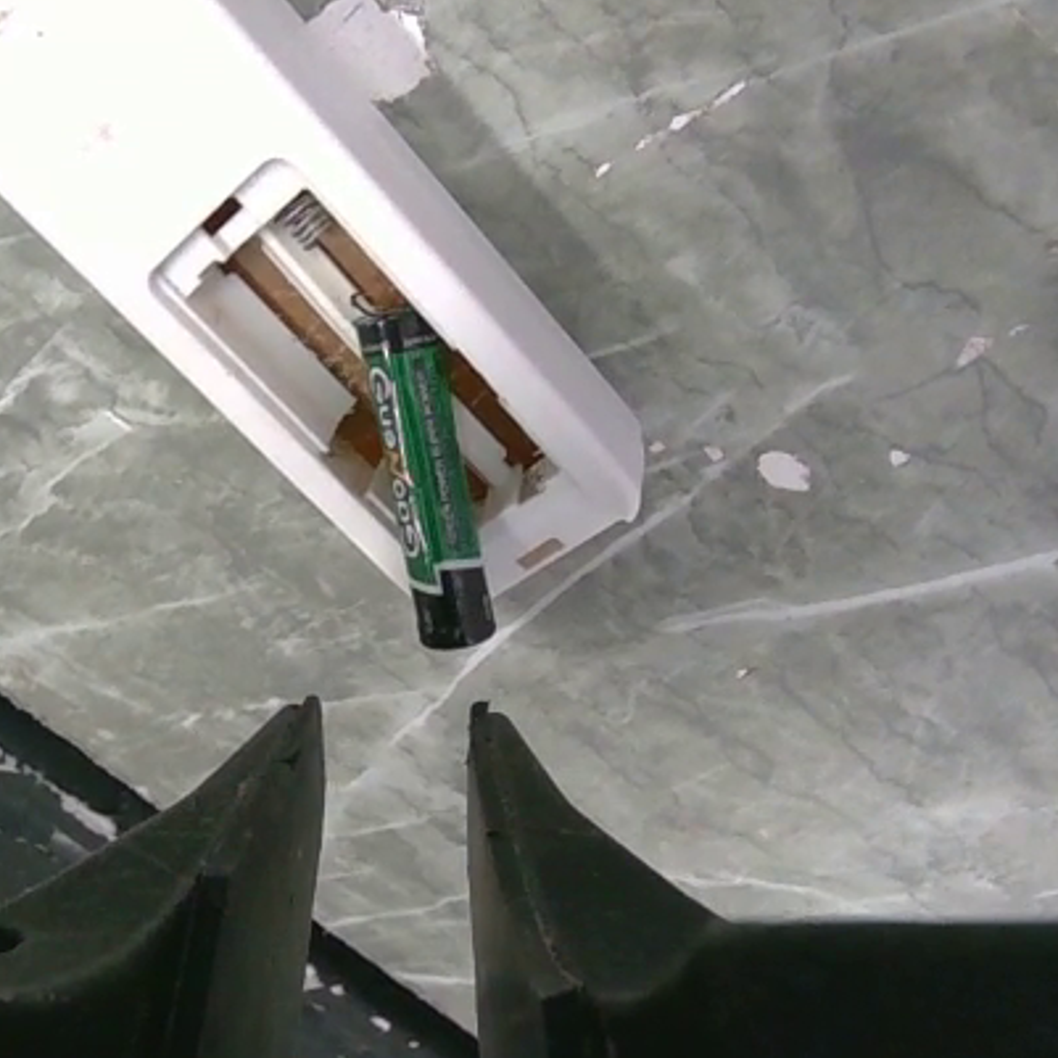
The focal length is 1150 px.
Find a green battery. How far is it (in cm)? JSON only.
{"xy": [426, 473], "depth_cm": 13.8}
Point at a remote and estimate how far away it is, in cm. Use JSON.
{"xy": [91, 93], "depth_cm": 12.2}
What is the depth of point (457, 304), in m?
0.13
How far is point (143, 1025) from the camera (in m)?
0.06
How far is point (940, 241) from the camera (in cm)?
14.1
